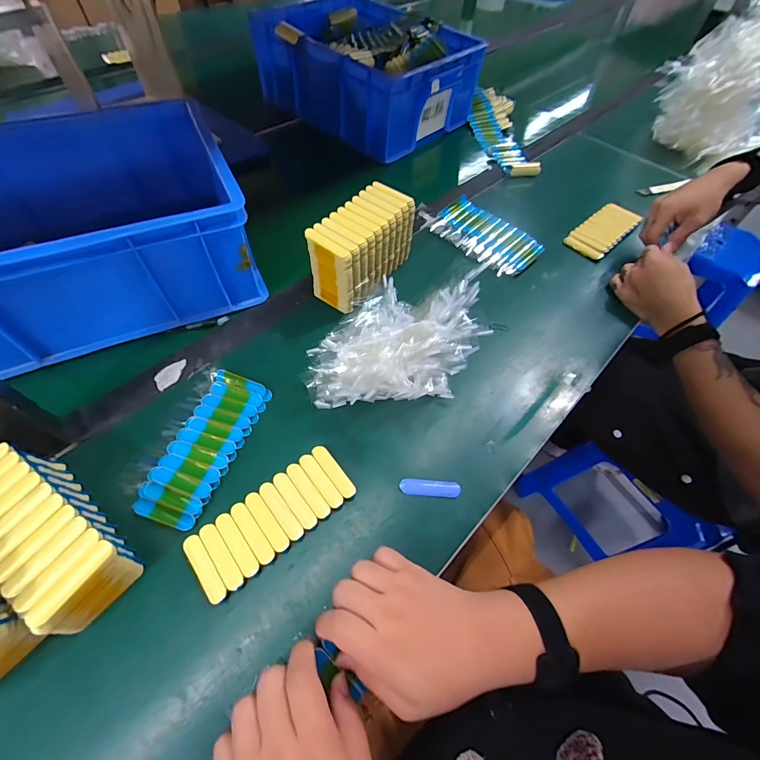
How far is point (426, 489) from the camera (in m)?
0.37
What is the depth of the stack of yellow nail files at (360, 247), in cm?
49.8
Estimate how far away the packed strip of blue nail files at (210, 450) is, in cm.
38.2
